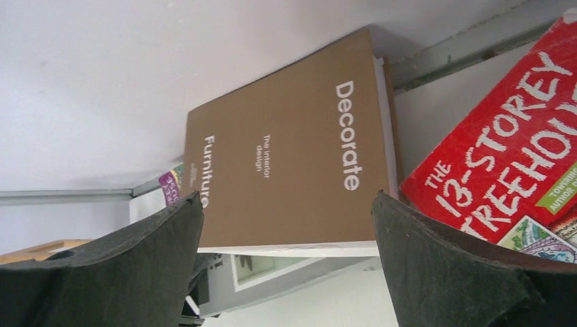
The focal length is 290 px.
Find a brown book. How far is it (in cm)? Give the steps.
Location: (286, 136)
Opposite edges: (287, 66), (289, 256)
Size in the image = √((289 - 287)² + (256 - 66)²) = 190 px
True size ≈ 15.8 cm
Distance = focal length · true size / size in the image = 290 · 15.8 / 190 = 24.1 cm
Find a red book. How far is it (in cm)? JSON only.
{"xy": [503, 163], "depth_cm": 16.1}
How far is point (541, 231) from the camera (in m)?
0.149
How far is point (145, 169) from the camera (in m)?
0.591
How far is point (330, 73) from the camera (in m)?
0.227
